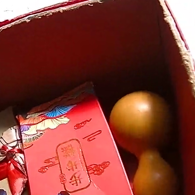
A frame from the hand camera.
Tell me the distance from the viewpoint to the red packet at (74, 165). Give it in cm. 19
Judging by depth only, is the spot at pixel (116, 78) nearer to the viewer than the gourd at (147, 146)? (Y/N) N.
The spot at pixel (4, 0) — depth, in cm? 52
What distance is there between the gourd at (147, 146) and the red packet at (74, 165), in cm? 6
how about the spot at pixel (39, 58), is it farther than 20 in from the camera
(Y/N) N.
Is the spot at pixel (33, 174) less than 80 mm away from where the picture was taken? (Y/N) N.
